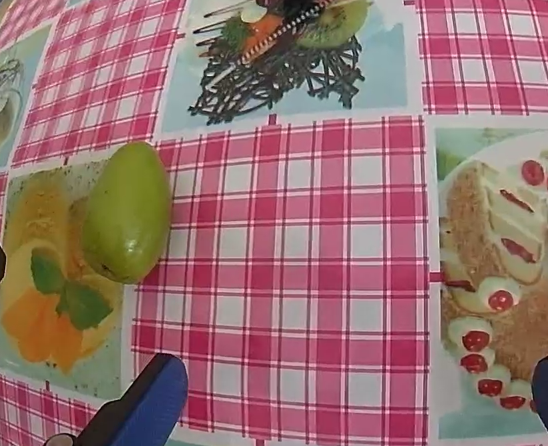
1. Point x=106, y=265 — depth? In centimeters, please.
About 15.1cm.
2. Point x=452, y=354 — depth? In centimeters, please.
About 12.6cm.
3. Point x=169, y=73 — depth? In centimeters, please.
About 19.9cm.
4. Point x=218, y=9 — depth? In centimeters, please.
About 20.0cm.
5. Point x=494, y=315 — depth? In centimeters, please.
About 12.4cm.
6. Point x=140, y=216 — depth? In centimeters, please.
About 15.0cm.
